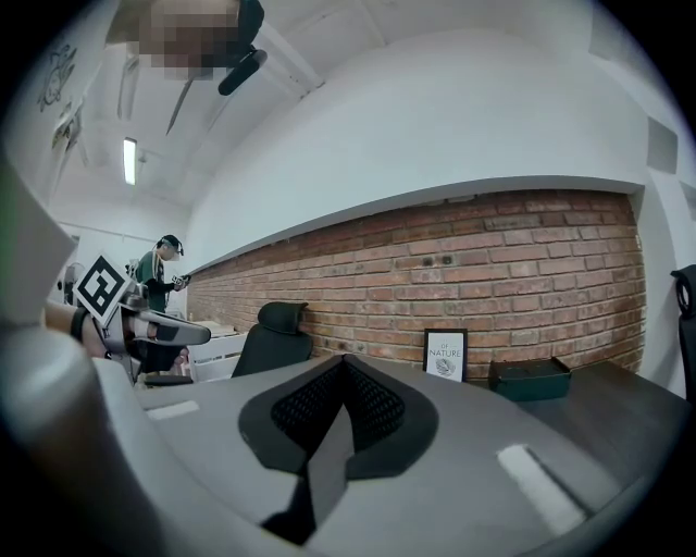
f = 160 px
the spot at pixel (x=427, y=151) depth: 0.47 meters
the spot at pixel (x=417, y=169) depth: 0.49 meters
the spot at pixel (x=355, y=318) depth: 0.72 meters
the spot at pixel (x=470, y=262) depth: 0.51 meters
